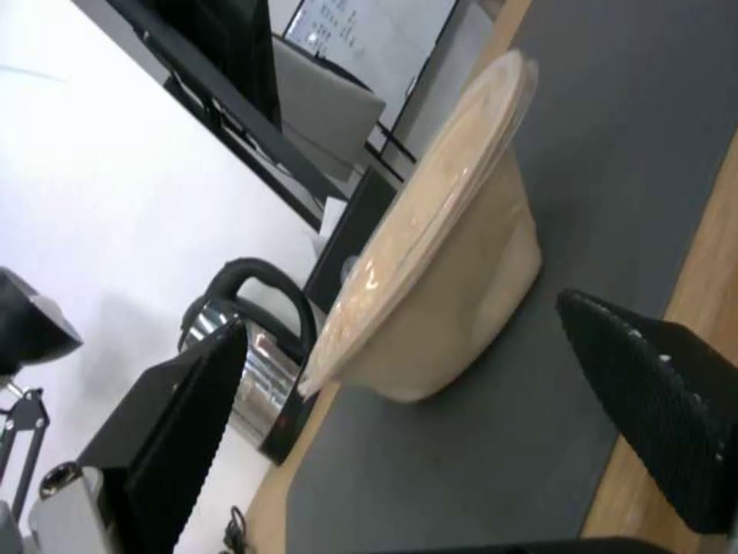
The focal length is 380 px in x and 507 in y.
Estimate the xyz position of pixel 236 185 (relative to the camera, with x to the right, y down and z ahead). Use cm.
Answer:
(-26.5, -14.0, 73.8)

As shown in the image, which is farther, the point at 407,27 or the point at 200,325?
the point at 407,27

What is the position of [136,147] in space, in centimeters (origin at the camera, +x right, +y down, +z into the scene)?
(-44.2, -18.8, 69.8)

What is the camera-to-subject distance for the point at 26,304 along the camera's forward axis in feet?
1.70

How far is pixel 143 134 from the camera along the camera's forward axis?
0.70 meters

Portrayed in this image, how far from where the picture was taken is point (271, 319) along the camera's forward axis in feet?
2.24

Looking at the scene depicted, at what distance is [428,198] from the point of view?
0.28 metres

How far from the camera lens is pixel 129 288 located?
712 mm

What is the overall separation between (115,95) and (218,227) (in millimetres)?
254

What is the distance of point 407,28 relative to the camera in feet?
9.84

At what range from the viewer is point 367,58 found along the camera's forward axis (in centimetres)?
294.6

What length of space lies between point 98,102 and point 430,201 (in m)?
0.70

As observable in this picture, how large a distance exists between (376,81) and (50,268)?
104.53 inches

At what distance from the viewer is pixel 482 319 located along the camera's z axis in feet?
0.67

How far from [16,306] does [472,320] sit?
63.2cm

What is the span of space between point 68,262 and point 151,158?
0.21m

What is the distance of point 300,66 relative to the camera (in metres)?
1.74

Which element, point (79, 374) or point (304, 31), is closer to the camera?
point (79, 374)

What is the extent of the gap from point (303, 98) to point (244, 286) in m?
1.34

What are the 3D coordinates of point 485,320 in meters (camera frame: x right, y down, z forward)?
(0.063, 0.017, 0.206)

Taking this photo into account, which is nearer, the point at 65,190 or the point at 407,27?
the point at 65,190
